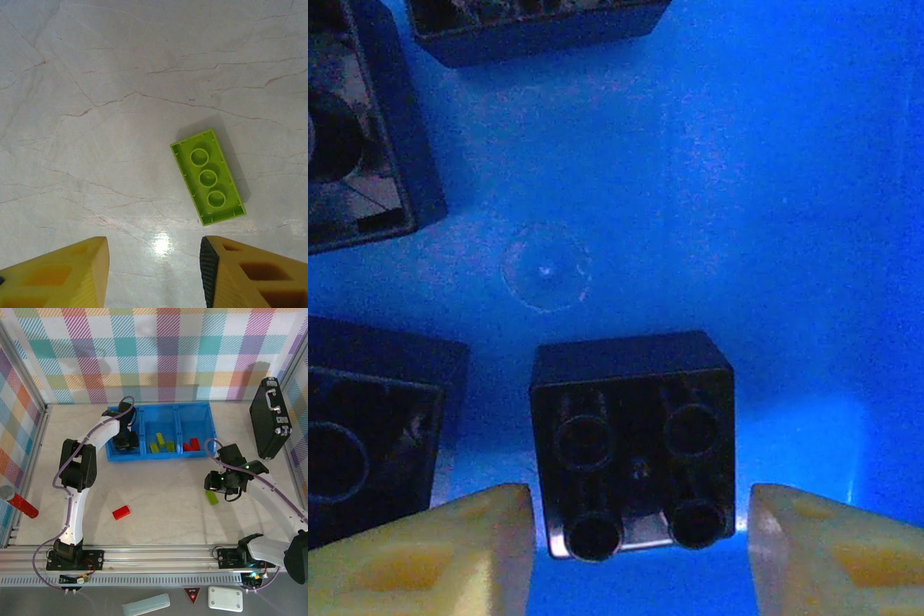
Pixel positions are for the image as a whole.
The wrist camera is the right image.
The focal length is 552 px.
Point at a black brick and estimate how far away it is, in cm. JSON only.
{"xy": [633, 423], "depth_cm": 8.8}
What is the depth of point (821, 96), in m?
0.096
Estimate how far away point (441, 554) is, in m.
0.069
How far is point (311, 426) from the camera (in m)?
0.079
